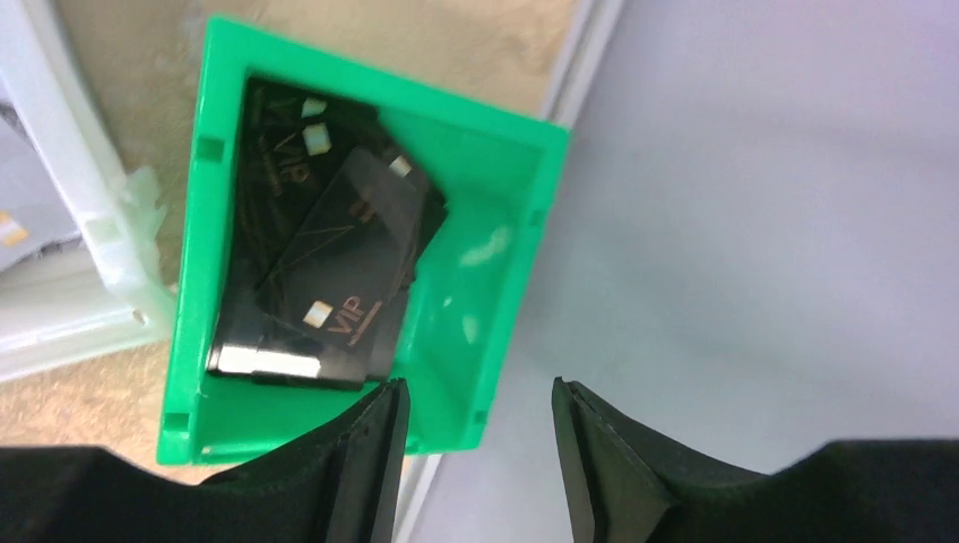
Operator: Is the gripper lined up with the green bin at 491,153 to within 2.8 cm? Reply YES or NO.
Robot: YES.
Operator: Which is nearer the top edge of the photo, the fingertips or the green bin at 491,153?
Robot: The green bin at 491,153.
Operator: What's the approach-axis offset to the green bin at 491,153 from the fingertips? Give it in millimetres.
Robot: 90 mm.
